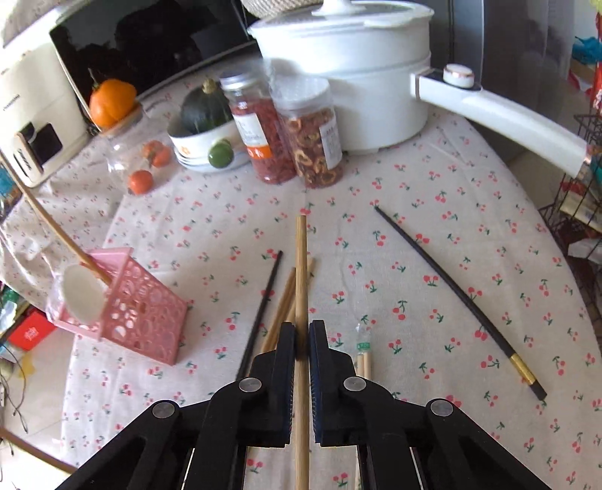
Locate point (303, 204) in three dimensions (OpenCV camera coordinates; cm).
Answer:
(0.1, -5.6, 31.2)

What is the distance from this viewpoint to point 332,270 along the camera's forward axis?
0.843ft

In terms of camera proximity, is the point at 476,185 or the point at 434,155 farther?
the point at 434,155

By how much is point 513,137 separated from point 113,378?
490 mm

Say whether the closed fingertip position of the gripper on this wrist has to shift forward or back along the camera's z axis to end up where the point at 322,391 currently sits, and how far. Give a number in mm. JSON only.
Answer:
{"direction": "back", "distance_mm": 58}

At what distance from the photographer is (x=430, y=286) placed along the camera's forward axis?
22.6 cm

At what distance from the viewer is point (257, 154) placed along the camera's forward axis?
305mm

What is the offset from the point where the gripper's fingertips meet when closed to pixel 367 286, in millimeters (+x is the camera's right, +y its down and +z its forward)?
(56, -8, 111)

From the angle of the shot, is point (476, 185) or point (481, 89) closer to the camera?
point (481, 89)

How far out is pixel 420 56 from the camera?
0.770 ft

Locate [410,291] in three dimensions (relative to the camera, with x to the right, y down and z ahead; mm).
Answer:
(94, 33, 228)

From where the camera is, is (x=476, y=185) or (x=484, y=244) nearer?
(x=484, y=244)

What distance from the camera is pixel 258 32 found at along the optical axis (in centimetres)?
23.6

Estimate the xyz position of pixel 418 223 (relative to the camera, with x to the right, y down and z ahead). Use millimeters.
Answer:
(118, -30, 265)

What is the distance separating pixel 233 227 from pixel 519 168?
33.69 inches

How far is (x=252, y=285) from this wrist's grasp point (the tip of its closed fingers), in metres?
0.14

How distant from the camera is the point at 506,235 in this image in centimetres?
23.2

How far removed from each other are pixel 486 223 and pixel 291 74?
26.2 cm

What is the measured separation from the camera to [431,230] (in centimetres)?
25.7

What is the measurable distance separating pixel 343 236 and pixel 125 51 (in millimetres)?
498

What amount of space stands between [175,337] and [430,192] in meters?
0.31

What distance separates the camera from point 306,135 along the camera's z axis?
26.4 cm

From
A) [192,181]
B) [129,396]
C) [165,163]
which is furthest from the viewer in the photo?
[165,163]

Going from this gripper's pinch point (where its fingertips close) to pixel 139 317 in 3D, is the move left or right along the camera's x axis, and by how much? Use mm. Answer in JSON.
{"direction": "left", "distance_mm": 134}

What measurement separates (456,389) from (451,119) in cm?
38.1

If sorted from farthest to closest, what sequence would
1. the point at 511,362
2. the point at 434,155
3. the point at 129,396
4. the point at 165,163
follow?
the point at 165,163 → the point at 434,155 → the point at 129,396 → the point at 511,362

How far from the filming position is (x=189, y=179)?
1.281 feet
